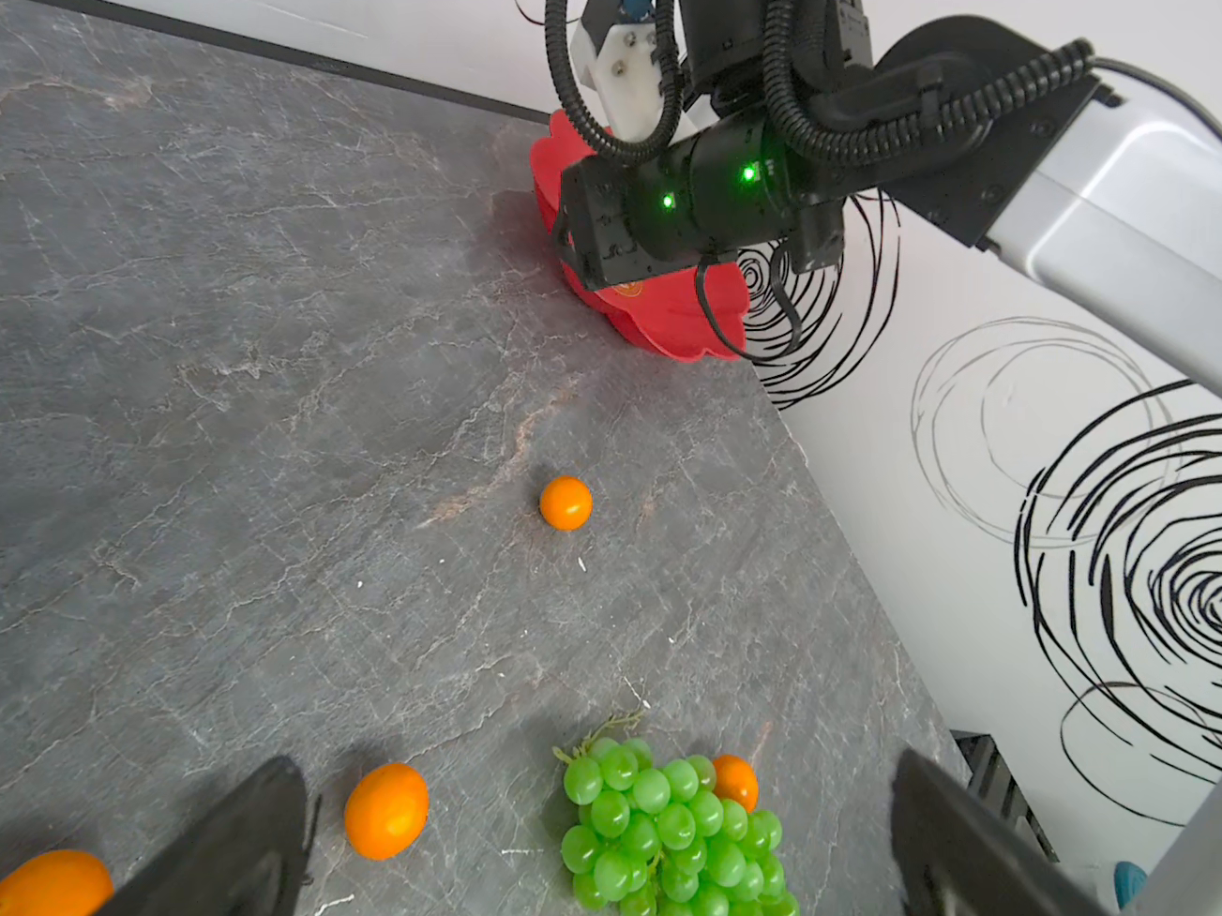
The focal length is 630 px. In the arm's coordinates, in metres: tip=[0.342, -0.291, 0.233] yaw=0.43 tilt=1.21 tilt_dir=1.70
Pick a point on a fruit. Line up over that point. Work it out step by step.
Fruit: at (385, 807)
Going straight down, the gripper lands at: (226, 875)
Error right in the image ≈ 0.046 m
Error up in the image ≈ 0.022 m
Image right, in the arm's axes = (cos(yaw), sin(yaw)) = (cos(0.43), sin(0.43)) = (0.909, 0.417)
Image up, in the arm's axes = (-sin(yaw), cos(yaw)) = (-0.417, 0.909)
Move = error right * image right + error up * image up = 0.046 * (0.909, 0.417) + 0.022 * (-0.417, 0.909) = (0.033, 0.039) m
New position = tip + move = (0.342, -0.291) + (0.033, 0.039) = (0.375, -0.252) m
Length of the move = sqrt(0.033^2 + 0.039^2) = 0.051 m
Lined up before moving (within 0.02 m)? 0.051 >= 0.02, so no
